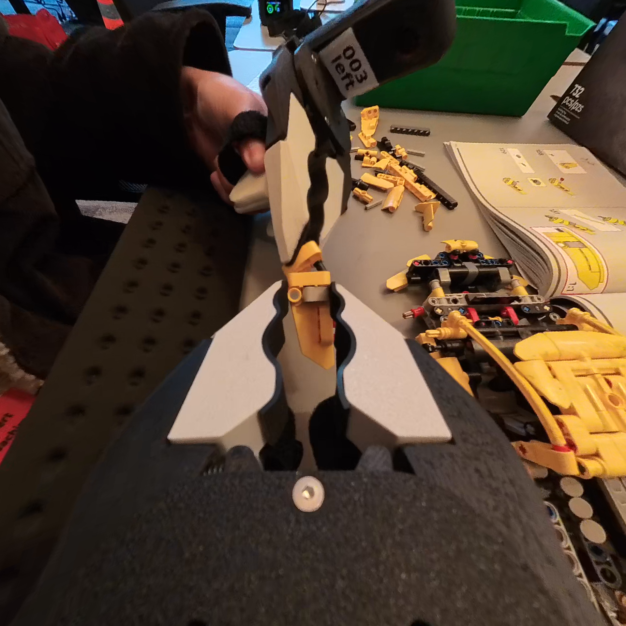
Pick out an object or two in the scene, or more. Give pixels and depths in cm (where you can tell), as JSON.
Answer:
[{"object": "open instruction booklet", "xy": [542, 203], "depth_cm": 29.2}, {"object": "green bin", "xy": [491, 61], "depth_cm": 35.2}, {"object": "large yellow Lego car model", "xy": [508, 372]}, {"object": "black perforated board", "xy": [135, 305], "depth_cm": 18.0}, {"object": "long yellow panel sub-assembly", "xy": [313, 328], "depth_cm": 14.8}, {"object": "black box", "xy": [592, 101], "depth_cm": 34.9}]

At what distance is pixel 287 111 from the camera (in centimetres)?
14.7

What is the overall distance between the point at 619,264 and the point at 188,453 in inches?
12.79

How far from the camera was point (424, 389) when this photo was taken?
0.07 metres

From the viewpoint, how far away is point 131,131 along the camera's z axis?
0.736 feet

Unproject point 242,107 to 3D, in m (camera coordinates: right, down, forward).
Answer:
(-0.049, -0.142, 0.182)

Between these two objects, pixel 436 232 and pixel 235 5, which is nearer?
pixel 436 232

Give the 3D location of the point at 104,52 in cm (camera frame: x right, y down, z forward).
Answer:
(-15.6, -19.5, 19.7)

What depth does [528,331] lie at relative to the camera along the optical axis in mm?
160

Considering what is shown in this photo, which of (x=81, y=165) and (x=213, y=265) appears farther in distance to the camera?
(x=81, y=165)

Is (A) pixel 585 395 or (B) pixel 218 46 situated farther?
(B) pixel 218 46

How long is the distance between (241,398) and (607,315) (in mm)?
247

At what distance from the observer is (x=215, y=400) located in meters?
0.07

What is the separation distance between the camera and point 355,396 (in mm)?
73

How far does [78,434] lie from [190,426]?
122 mm

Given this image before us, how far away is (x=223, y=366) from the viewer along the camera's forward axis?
8.3 centimetres

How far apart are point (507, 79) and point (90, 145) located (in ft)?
1.72

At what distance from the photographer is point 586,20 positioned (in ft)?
1.08
